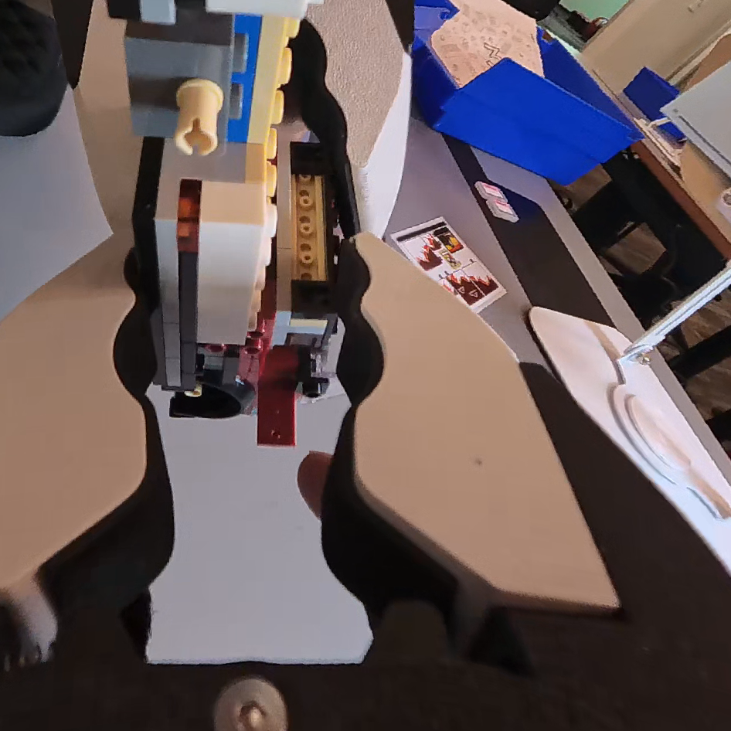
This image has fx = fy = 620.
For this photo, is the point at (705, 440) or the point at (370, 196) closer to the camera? point at (370, 196)
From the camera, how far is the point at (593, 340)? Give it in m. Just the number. 0.589
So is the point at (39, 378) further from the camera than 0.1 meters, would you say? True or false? false
